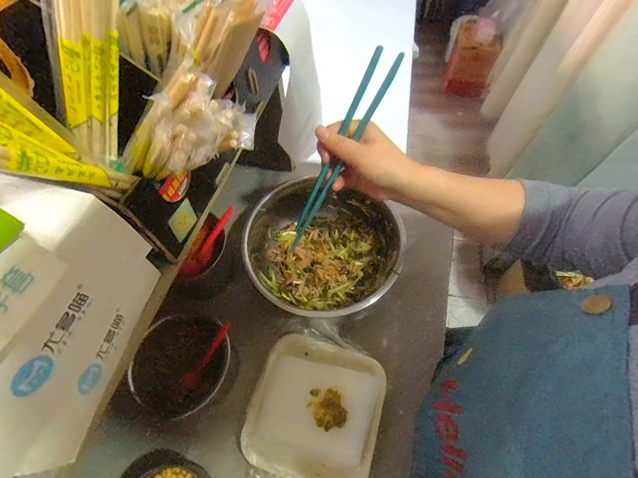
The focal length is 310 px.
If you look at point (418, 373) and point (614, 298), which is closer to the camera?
point (614, 298)

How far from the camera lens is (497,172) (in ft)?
6.050

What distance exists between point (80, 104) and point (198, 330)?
310mm

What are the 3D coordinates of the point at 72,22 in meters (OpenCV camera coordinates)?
(-0.151, -0.132, 0.189)

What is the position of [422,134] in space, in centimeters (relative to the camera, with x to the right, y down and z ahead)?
(62.9, -63.4, 187.3)

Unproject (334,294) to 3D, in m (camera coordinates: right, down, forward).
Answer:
(0.023, 0.080, 0.444)

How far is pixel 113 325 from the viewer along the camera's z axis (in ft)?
0.725

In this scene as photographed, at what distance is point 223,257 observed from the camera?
46.7cm

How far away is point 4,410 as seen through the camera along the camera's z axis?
14.2cm

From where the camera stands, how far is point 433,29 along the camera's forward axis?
6.619 ft

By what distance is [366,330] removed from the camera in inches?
17.51

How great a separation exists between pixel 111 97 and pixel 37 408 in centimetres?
20.6

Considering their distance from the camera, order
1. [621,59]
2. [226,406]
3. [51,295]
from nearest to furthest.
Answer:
1. [51,295]
2. [226,406]
3. [621,59]

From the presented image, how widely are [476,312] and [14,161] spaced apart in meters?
1.485

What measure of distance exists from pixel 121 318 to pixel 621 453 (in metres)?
0.310

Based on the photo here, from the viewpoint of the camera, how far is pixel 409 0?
1082mm

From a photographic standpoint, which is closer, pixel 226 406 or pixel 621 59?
pixel 226 406

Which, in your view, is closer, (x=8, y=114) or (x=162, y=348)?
(x=8, y=114)

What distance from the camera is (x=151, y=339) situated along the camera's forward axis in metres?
0.404

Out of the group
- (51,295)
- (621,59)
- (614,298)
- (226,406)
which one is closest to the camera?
(51,295)

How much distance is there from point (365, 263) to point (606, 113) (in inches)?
46.26

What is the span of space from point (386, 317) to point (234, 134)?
357 millimetres

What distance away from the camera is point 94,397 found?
211mm
